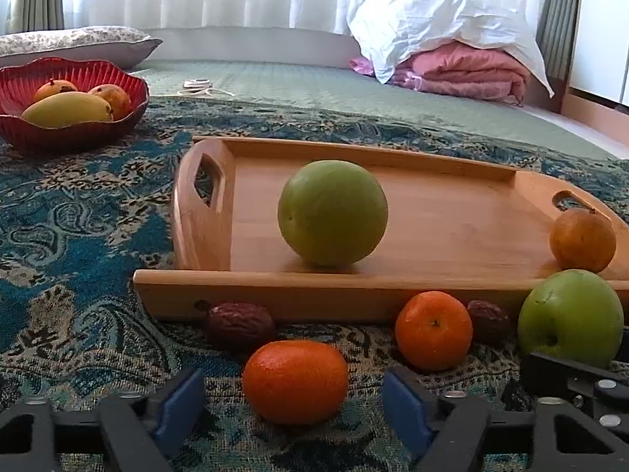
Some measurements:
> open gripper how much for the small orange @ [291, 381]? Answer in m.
0.037 m
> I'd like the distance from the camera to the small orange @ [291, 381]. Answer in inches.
5.6 in
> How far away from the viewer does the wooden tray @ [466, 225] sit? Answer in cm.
32.4 cm
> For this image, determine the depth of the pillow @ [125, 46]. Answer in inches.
45.8 in
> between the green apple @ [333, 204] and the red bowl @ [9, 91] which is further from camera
The red bowl
